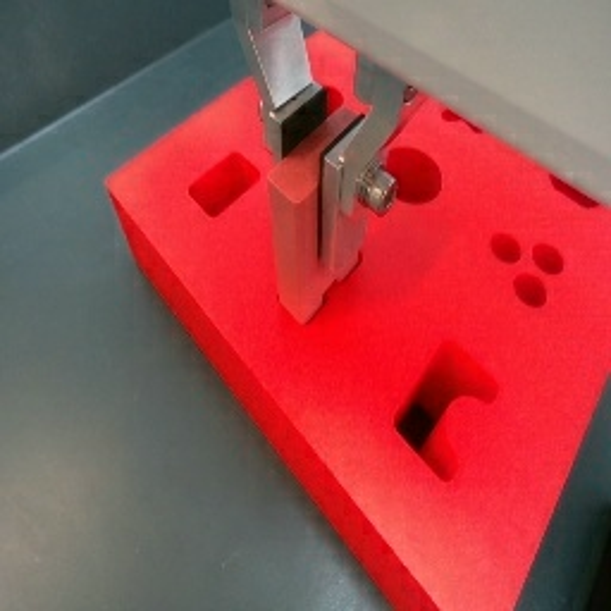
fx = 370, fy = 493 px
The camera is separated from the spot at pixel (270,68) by 0.119 metres.
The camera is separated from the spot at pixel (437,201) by 0.196 metres.
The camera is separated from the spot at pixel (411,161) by 0.219 metres.
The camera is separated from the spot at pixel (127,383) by 0.204 metres.
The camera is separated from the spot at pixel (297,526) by 0.174 metres.
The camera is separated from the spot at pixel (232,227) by 0.186 metres.
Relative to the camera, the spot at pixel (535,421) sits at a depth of 0.144 metres.
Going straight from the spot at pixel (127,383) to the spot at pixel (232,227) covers 0.088 metres.
